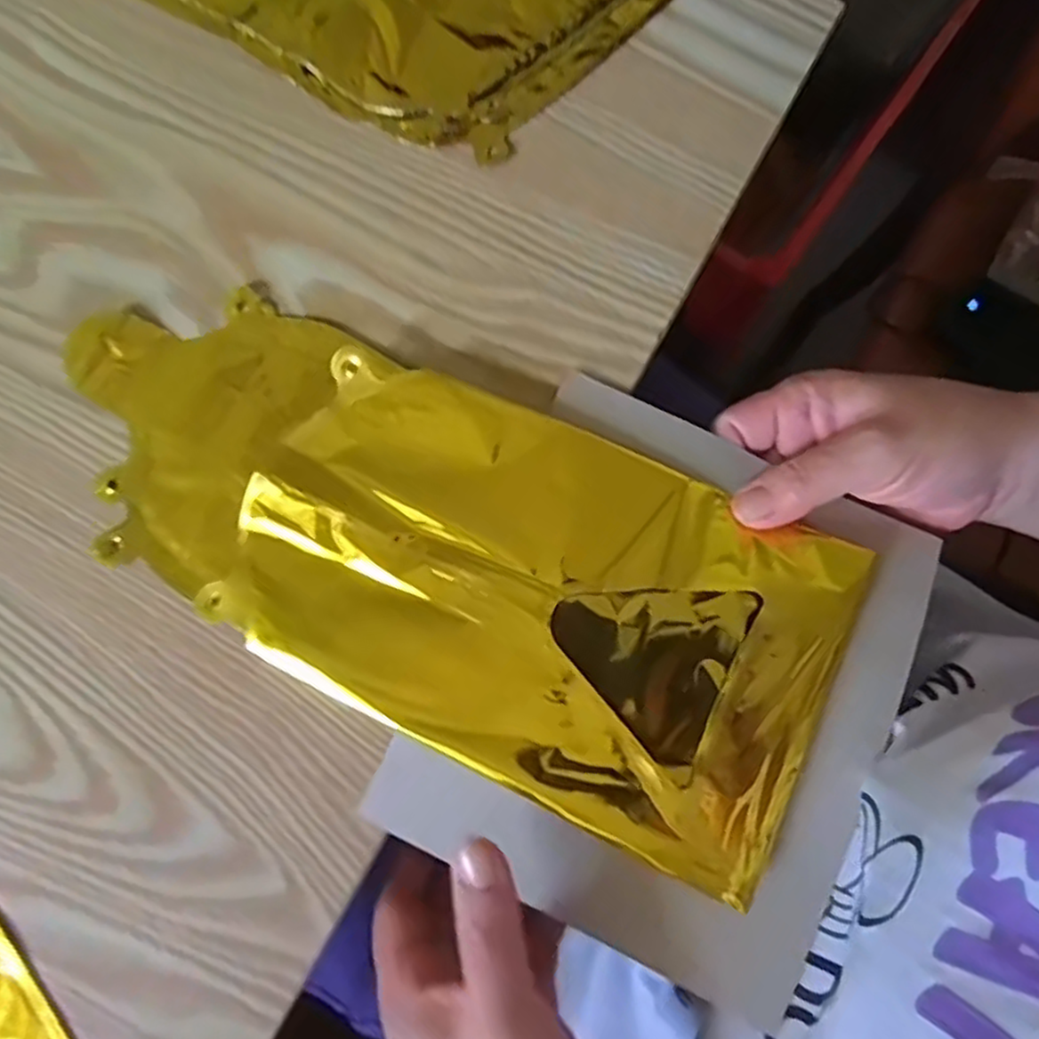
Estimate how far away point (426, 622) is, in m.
0.27
